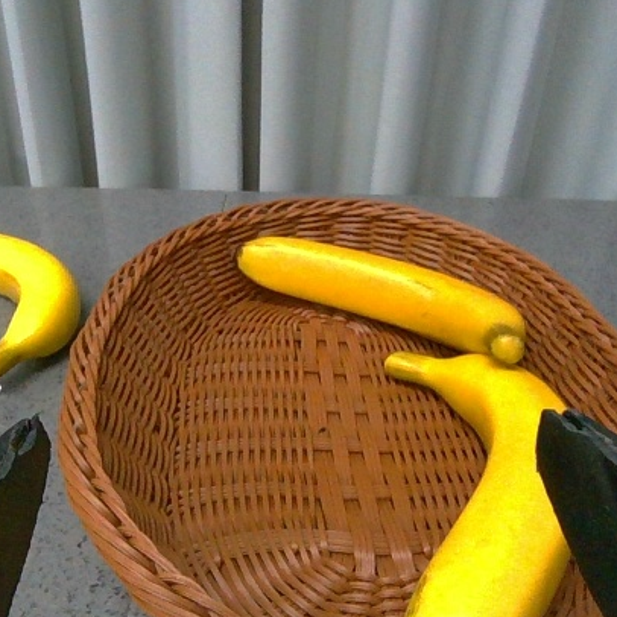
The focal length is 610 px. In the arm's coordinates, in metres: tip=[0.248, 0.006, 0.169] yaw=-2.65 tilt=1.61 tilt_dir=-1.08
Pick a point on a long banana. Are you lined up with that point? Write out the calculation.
Long banana: at (487, 588)
Where the gripper would land if lowered straight down: below the picture
Gap right in the picture ≈ 0.071 m
Gap up in the picture ≈ 0.044 m
Picture right, in the arm's axes = (cos(yaw), sin(yaw)) = (cos(-2.65), sin(-2.65)) = (-0.882, -0.472)
Picture up, in the arm's axes = (-sin(yaw), cos(yaw)) = (0.472, -0.882)
Move = gap right × picture right + gap up × picture up = 0.071 × (-0.882, -0.472) + 0.044 × (0.472, -0.882) = (-0.042, -0.072) m
Goal = tip + move = (0.248, 0.006) + (-0.042, -0.072) = (0.206, -0.066) m
Length of the move = √((-0.042)² + (-0.072)²) = 0.083 m
Lined up (within 0.02 m)? 0.083 ≥ 0.02, so no
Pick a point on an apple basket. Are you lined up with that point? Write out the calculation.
Apple basket: at (271, 490)
Where the gripper would land if lowered straight down: below the picture
Gap right in the picture ≈ 0.010 m
Gap up in the picture ≈ 0.123 m
Picture right, in the arm's axes = (cos(yaw), sin(yaw)) = (cos(-2.65), sin(-2.65)) = (-0.882, -0.472)
Picture up, in the arm's axes = (-sin(yaw), cos(yaw)) = (0.472, -0.882)
Move = gap right × picture right + gap up × picture up = 0.010 × (-0.882, -0.472) + 0.123 × (0.472, -0.882) = (0.049, -0.113) m
Goal = tip + move = (0.248, 0.006) + (0.049, -0.113) = (0.297, -0.107) m
Length of the move = √(0.049² + (-0.113)²) = 0.123 m
Lined up (within 0.02 m)? 0.123 ≥ 0.02, so no
